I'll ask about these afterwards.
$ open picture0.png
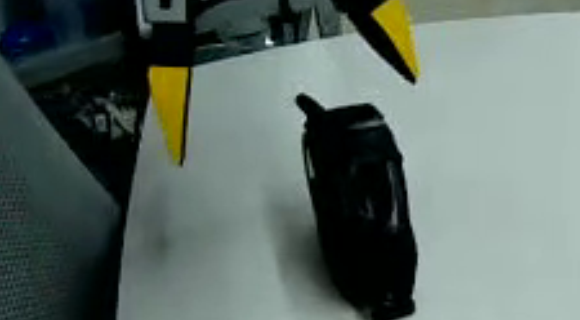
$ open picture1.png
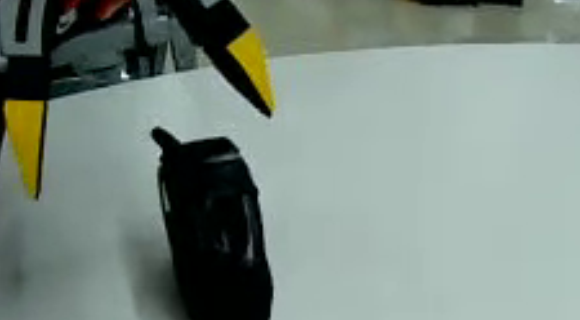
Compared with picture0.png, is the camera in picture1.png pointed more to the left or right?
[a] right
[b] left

a

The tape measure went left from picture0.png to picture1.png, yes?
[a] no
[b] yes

b

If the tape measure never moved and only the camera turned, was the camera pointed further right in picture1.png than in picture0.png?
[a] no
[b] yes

b

